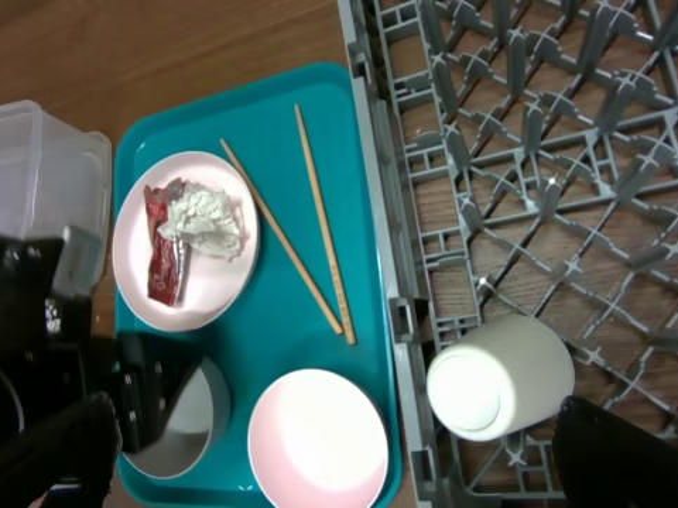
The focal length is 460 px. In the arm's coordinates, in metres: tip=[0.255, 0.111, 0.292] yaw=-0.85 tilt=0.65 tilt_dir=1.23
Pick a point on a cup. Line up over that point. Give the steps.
Cup: pixel (499, 383)
Spot straight below the gripper: (447, 350)
Offset right in the image ~ 0.028 m
Offset up in the image ~ -0.017 m
Image right, in the arm's axes = (cos(yaw), sin(yaw)) = (cos(-0.85), sin(-0.85)) = (0.660, -0.751)
Image up, in the arm's axes = (-sin(yaw), cos(yaw)) = (0.751, 0.660)
Move = offset right * image right + offset up * image up = 0.028 * (0.660, -0.751) + (-0.017) * (0.751, 0.660) = (0.006, -0.032) m
New position = tip + move = (0.255, 0.111) + (0.006, -0.032) = (0.261, 0.079) m
Distance to move = sqrt(0.006**2 + (-0.032)**2) = 0.033 m
Lined up before moving (within 0.02 m)? 0.033 >= 0.02, so no
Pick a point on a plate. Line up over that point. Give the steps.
Plate: pixel (216, 280)
Spot straight below the gripper: (447, 350)
Offset right in the image ~ -0.240 m
Offset up in the image ~ 0.054 m
Image right, in the arm's axes = (cos(yaw), sin(yaw)) = (cos(-0.85), sin(-0.85)) = (0.660, -0.751)
Image up, in the arm's axes = (-sin(yaw), cos(yaw)) = (0.751, 0.660)
Move = offset right * image right + offset up * image up = -0.240 * (0.660, -0.751) + 0.054 * (0.751, 0.660) = (-0.118, 0.216) m
New position = tip + move = (0.255, 0.111) + (-0.118, 0.216) = (0.137, 0.327) m
Distance to move = sqrt((-0.118)**2 + 0.216**2) = 0.246 m
Lined up before moving (within 0.02 m)? 0.246 >= 0.02, so no
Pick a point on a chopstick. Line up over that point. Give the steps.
Chopstick: pixel (257, 196)
Spot straight below the gripper: (447, 350)
Offset right in the image ~ -0.195 m
Offset up in the image ~ 0.137 m
Image right, in the arm's axes = (cos(yaw), sin(yaw)) = (cos(-0.85), sin(-0.85)) = (0.660, -0.751)
Image up, in the arm's axes = (-sin(yaw), cos(yaw)) = (0.751, 0.660)
Move = offset right * image right + offset up * image up = -0.195 * (0.660, -0.751) + 0.137 * (0.751, 0.660) = (-0.026, 0.237) m
New position = tip + move = (0.255, 0.111) + (-0.026, 0.237) = (0.229, 0.348) m
Distance to move = sqrt((-0.026)**2 + 0.237**2) = 0.238 m
Lined up before moving (within 0.02 m)? 0.238 >= 0.02, so no
